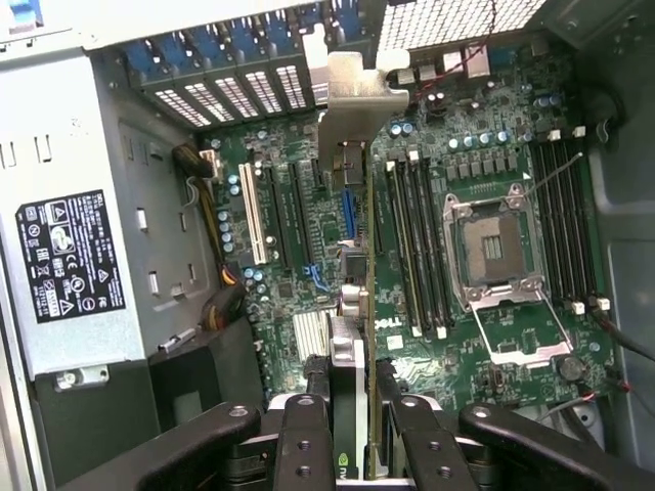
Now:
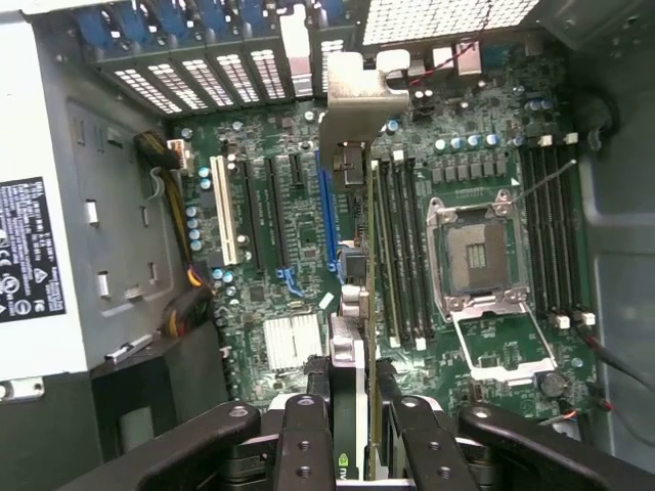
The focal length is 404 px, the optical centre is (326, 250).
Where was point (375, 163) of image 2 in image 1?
[391, 163]
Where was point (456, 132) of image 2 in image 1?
[468, 131]
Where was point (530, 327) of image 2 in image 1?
[547, 314]
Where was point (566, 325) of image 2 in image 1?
[582, 311]
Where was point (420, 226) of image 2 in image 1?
[437, 221]
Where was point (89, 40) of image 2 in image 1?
[135, 67]
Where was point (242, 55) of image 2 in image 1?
[268, 72]
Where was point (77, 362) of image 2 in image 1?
[136, 351]
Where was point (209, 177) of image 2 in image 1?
[238, 183]
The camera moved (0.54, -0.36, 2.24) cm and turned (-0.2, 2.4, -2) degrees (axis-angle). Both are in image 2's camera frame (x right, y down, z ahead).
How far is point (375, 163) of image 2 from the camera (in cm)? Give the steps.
In image 1: (391, 163)
Lens distortion: small
Corrected for the turn = (391, 163) rotated by (0.2, -2.4, 2) degrees = (377, 164)
Disparity in x = 377 − 375 = 2 px, too small to triangulate
Depth by eye ≈ 31.6 cm
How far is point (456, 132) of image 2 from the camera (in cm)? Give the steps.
In image 1: (468, 131)
Lens distortion: small
Corrected for the turn = (468, 131) rotated by (0.2, -2.4, 2) degrees = (453, 136)
Disparity in y = 136 − 132 = 4 px, too small to triangulate
Depth by eye ≈ 33.2 cm
